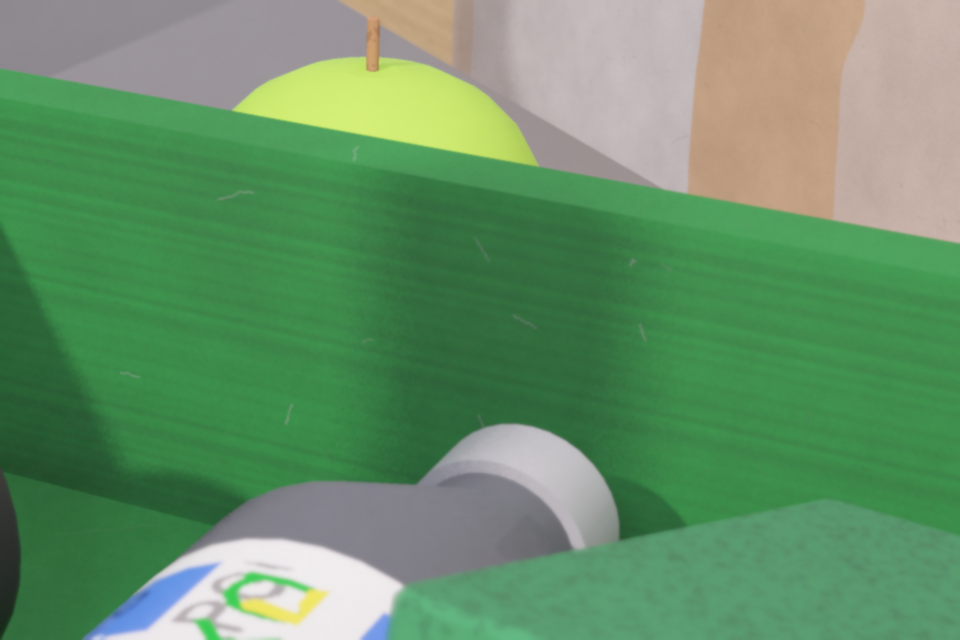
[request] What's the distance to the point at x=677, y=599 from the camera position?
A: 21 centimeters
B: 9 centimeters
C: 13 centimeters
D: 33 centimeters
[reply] A: 21 centimeters
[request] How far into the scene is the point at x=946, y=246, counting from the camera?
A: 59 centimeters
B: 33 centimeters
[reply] B: 33 centimeters
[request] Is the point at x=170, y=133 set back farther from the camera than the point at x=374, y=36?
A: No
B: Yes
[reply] A: No
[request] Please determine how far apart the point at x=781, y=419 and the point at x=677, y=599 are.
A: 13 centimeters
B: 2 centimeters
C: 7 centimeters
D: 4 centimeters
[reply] A: 13 centimeters
